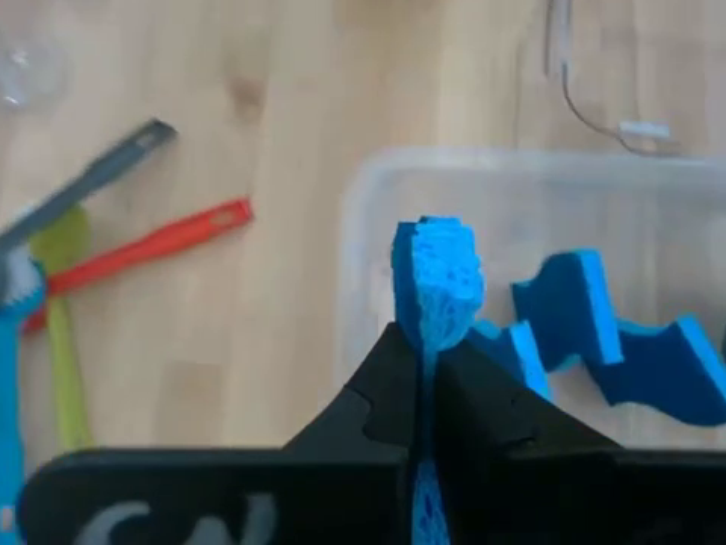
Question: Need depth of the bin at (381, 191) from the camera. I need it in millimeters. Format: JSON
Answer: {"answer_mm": 246}

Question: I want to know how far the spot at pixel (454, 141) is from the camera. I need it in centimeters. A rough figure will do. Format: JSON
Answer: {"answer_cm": 41}

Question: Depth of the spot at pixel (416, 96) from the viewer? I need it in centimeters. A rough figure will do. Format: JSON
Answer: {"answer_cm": 41}

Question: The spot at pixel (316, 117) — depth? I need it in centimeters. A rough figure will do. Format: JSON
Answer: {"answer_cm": 40}

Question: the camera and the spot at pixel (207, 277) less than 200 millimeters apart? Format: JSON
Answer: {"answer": false}

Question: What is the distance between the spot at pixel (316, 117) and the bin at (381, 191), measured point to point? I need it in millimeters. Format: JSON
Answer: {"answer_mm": 184}

